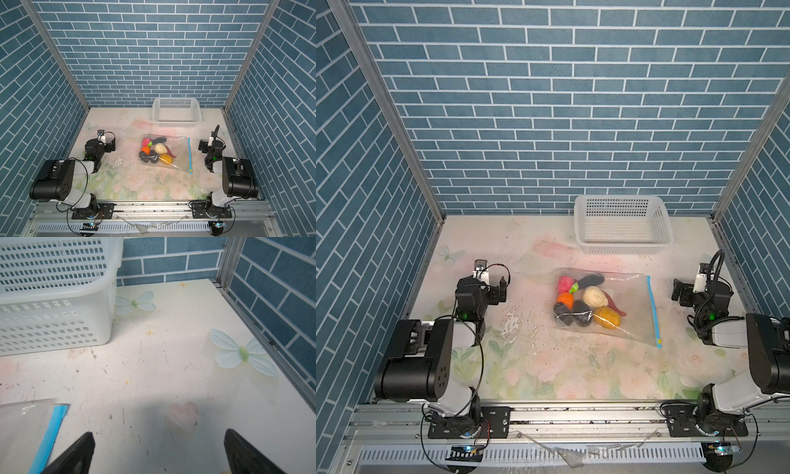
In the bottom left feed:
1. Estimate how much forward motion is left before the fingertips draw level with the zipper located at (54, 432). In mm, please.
42mm
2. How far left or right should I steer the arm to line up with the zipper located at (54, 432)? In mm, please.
left by 117mm
